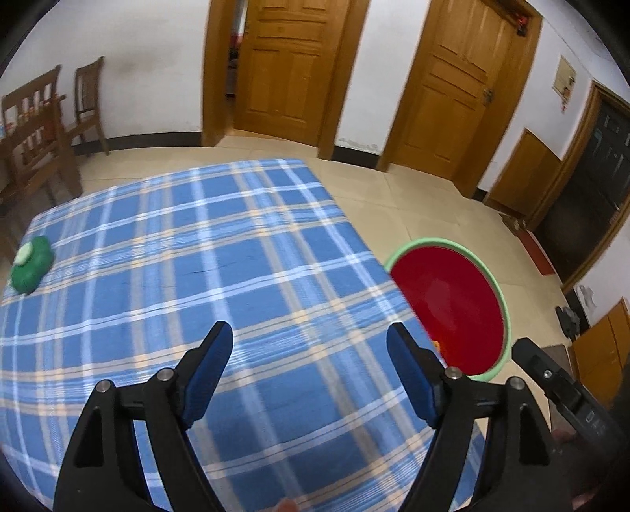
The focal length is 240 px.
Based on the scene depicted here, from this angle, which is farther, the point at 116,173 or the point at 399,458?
the point at 116,173

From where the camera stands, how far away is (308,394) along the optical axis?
173mm

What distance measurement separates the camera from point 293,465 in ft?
0.43

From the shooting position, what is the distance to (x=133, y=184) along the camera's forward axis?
0.31 metres

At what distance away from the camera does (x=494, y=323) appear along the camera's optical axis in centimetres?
31.6

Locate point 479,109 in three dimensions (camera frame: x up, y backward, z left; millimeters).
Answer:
(1307, -1404, -1445)

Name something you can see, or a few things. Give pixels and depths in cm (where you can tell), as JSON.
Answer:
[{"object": "white cap", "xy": [23, 253]}, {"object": "blue plaid tablecloth", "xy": [221, 268], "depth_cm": 23.8}]

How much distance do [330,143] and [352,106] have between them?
325mm

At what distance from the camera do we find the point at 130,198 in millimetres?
286

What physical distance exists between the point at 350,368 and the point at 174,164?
1719mm

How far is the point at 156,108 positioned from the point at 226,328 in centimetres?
200.9

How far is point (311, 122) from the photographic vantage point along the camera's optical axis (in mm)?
1665

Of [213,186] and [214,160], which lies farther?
[214,160]

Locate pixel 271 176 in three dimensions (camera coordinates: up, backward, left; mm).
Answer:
(134, -368, 65)

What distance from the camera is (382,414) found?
16.6 cm

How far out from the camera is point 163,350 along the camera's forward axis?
0.561 feet

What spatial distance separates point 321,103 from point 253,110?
58.7 centimetres

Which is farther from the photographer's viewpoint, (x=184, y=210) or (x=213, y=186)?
(x=213, y=186)
